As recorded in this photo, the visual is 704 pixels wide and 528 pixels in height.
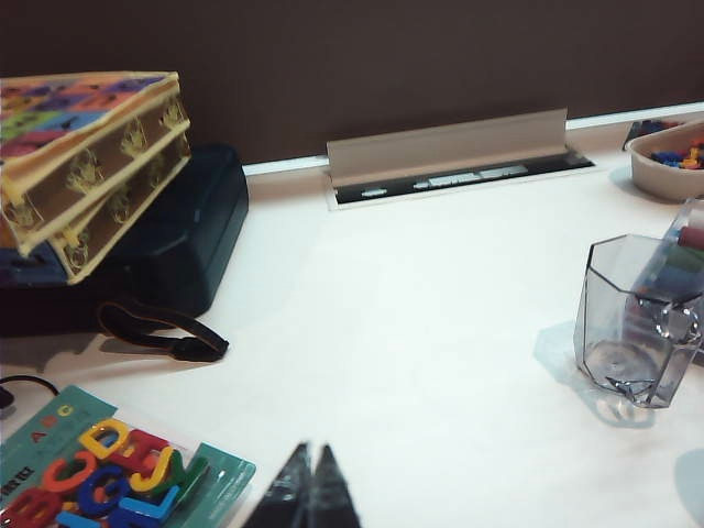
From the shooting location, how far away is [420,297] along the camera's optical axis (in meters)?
0.505

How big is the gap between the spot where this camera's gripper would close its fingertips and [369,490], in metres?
0.272

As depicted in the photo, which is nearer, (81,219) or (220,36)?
(81,219)

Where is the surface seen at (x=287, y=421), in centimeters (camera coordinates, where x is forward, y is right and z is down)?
(39.4, -5.8, 12.3)

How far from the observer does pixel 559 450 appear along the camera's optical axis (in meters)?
0.353

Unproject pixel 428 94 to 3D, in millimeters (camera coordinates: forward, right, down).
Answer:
(750, 101, -257)

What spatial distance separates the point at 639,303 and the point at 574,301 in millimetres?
159

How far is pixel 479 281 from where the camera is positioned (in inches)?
20.44

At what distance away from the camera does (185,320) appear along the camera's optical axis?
44.5cm

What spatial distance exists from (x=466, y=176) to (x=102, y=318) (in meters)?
0.506

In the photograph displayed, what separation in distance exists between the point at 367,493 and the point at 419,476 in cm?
3.7

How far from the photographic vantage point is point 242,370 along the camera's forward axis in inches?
17.48

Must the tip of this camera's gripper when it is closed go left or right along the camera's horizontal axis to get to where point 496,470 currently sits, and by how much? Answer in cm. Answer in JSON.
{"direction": "right", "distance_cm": 10.2}

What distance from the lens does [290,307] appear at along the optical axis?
511mm

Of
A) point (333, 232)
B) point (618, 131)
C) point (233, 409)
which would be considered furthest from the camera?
point (618, 131)

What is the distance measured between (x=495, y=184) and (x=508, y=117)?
127 mm

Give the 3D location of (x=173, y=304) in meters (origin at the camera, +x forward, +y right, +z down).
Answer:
(0.483, -0.181, 0.038)

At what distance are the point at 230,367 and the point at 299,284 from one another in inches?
5.07

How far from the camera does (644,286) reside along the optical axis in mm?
387

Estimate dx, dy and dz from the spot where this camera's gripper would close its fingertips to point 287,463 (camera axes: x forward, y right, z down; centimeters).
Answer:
(26.7, -4.4, 10.6)

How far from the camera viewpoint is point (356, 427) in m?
0.383

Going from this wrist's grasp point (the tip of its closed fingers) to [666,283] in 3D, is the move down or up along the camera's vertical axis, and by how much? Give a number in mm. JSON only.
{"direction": "up", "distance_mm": 25}

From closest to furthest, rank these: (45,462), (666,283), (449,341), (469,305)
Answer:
(45,462)
(666,283)
(449,341)
(469,305)

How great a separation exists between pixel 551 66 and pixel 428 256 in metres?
0.408

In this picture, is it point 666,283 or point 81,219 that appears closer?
point 666,283

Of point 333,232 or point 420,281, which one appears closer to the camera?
point 420,281

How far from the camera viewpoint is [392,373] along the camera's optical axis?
0.425m
